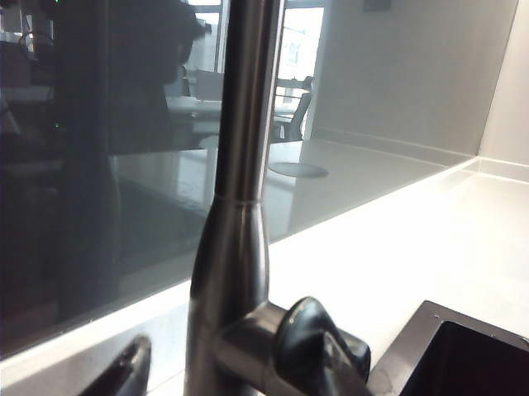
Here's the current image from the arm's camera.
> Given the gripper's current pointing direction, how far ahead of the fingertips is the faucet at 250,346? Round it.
2 inches
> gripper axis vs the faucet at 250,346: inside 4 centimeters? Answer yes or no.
no
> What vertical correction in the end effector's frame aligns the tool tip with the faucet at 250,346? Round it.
down 2 inches
